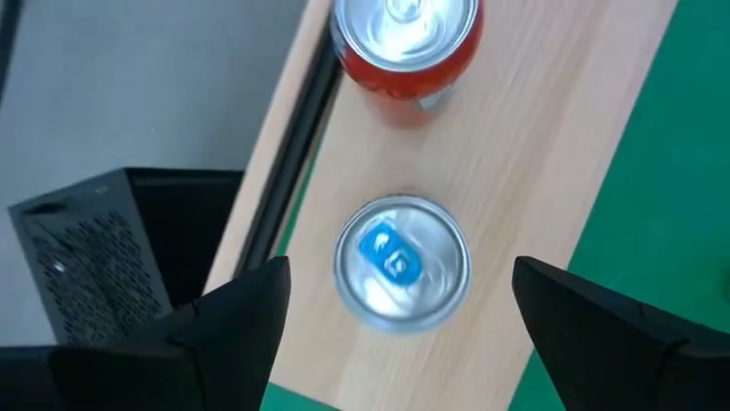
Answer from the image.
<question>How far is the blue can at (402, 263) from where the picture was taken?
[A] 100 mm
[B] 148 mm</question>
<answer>B</answer>
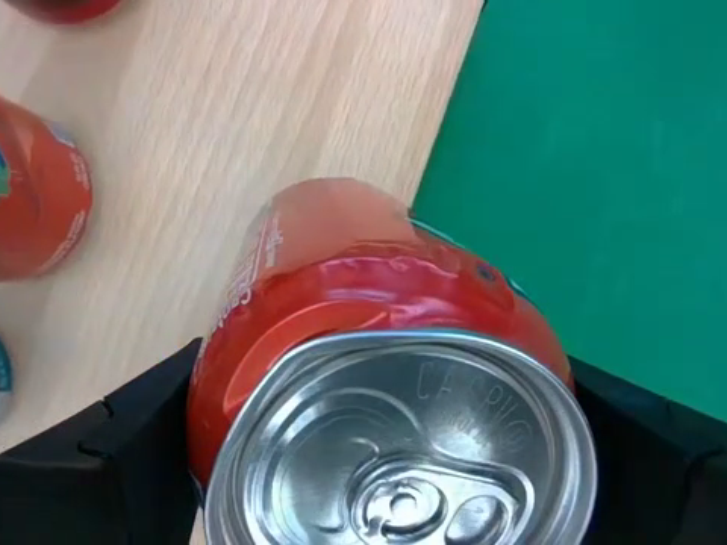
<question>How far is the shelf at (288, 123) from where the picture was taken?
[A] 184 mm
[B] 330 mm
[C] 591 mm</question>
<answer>A</answer>
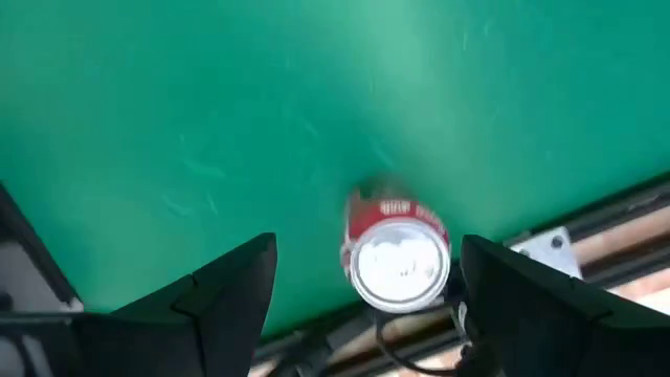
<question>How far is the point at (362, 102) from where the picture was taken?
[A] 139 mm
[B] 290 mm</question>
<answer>B</answer>
